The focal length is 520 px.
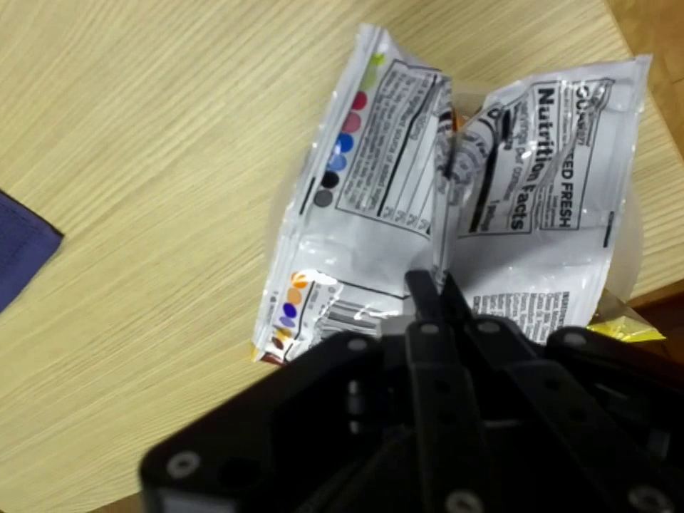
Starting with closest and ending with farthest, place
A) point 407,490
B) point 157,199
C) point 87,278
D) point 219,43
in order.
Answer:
point 407,490 → point 219,43 → point 157,199 → point 87,278

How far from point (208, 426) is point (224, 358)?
1.276 feet

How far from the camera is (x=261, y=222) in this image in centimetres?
38.5

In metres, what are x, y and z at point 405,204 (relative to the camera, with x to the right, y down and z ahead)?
(0.020, -0.017, 0.167)

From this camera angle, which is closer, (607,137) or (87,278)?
(607,137)

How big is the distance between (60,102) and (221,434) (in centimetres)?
34.6

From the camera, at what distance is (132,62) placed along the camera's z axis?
33.5 centimetres

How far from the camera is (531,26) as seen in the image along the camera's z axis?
0.290 meters

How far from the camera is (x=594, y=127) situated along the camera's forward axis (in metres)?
0.159

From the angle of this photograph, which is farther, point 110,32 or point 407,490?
point 110,32

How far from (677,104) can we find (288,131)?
3.409 feet

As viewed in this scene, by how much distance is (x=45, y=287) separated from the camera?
0.459 metres

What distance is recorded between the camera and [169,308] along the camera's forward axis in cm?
44.8

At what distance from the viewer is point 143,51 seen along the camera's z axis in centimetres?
33.0

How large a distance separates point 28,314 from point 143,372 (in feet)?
0.387

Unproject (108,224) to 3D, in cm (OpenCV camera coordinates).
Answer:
(-18.4, -2.6, 40.9)

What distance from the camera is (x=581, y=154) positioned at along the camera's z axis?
16.2cm

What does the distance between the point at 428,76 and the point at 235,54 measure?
20.0 centimetres

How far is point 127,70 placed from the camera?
33.9 centimetres

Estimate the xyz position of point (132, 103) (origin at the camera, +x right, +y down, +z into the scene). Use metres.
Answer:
(-0.141, -0.103, 0.351)

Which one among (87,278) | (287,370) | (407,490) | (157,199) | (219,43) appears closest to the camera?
(407,490)

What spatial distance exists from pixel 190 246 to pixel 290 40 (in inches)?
6.98

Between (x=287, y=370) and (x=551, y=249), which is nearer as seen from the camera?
(x=287, y=370)
